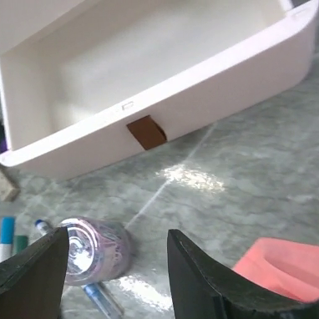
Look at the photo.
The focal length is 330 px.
Operator: For this image, determine the depth of the pulled-out bottom drawer at pixel (188, 88).
Robot: 227 millimeters
Operator: Lateral offset direction of the pulled-out bottom drawer at pixel (188, 88) relative to the TCP: left or right?
Robot: Right
